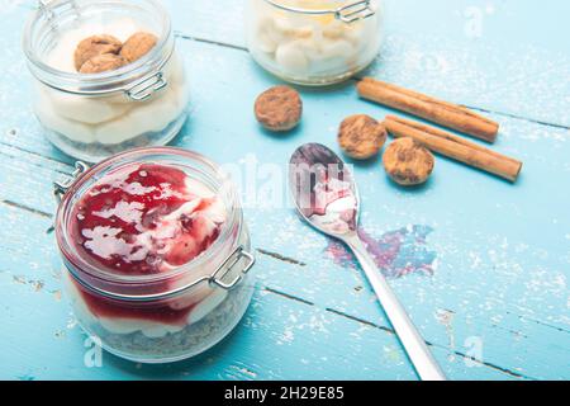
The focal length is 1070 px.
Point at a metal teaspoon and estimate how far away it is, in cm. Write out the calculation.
Location: (340, 222)
Endpoints: (299, 149), (436, 379)
Span in pixels = √((436 − 299)² + (379 − 149)²) = 268 px
Real span ≈ 13.2 cm
Depth = focal length × real span ÷ span in pixels = 1070 × 13.2 ÷ 268 = 52.7 cm
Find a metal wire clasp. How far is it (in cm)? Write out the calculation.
Location: (229, 267)
Endpoints: (210, 284), (248, 253)
Span in pixels = √((248 − 210)² + (284 − 253)²) = 49 px
Real span ≈ 2.2 cm
Depth = focal length × real span ÷ span in pixels = 1070 × 2.2 ÷ 49 = 48.0 cm
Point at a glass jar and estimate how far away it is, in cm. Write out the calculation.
Location: (157, 294)
Endpoints: (101, 163), (198, 353)
Span in pixels = √((198 − 101)² + (353 − 163)²) = 213 px
Real span ≈ 9.2 cm
Depth = focal length × real span ÷ span in pixels = 1070 × 9.2 ÷ 213 = 46.2 cm
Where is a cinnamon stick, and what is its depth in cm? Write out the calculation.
Location: (428, 108)
Endpoints: (359, 84), (498, 132)
Span in pixels = √((498 − 359)² + (132 − 84)²) = 147 px
Real span ≈ 7.7 cm
Depth = focal length × real span ÷ span in pixels = 1070 × 7.7 ÷ 147 = 56.0 cm
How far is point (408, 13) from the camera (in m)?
0.616
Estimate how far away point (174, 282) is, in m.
0.446
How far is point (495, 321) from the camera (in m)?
0.487
